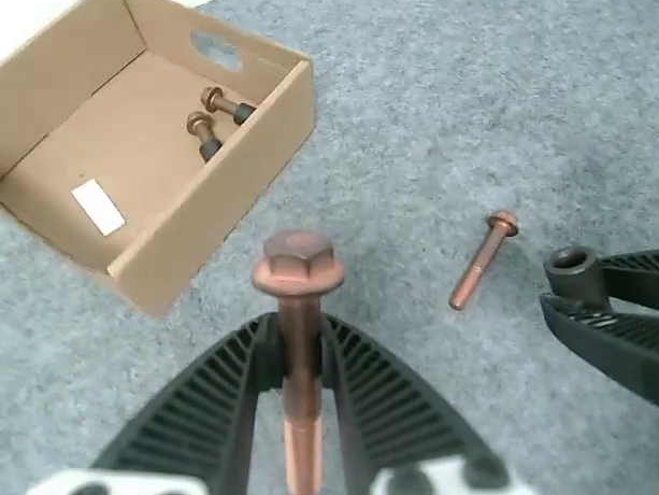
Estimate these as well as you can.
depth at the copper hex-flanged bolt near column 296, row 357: 12 centimeters
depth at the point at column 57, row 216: 35 centimeters
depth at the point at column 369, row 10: 44 centimeters
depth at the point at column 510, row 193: 35 centimeters
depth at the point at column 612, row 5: 43 centimeters
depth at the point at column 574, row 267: 18 centimeters
